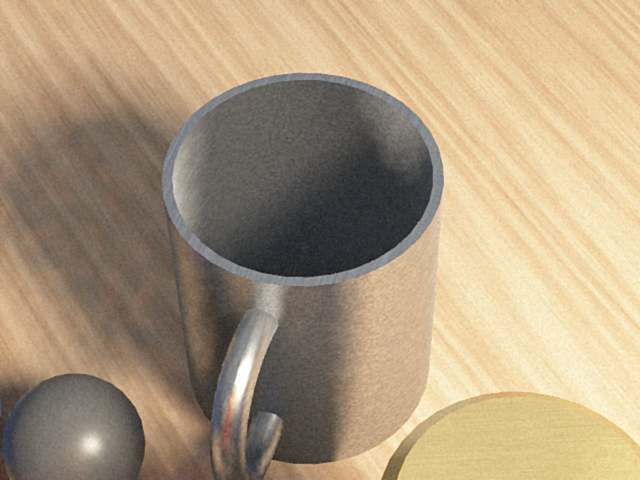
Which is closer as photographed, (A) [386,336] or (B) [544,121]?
(A) [386,336]

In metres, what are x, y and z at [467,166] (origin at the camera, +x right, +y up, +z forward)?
(0.054, 0.027, 0.554)

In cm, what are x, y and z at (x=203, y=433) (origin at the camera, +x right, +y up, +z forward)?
(-3.7, -6.2, 48.5)

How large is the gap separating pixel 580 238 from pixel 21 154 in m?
0.206

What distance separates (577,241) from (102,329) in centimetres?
16.8

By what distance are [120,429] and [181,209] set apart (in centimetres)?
6.7

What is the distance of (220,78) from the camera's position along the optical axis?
0.583 metres

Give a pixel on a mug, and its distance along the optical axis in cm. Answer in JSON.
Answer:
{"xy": [304, 215], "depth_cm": 50.1}

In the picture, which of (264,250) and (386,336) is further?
(264,250)

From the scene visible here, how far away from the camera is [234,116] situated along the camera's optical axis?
1.490 ft

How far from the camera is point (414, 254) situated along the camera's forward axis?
41.7 cm

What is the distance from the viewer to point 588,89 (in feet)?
1.893

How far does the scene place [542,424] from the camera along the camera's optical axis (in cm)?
34.3

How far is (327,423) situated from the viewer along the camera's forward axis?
1.506 ft

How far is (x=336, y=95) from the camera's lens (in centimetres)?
45.5

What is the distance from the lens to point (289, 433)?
46.3cm

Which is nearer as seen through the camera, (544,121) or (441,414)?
(441,414)

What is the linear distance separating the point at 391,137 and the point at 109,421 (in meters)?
0.119
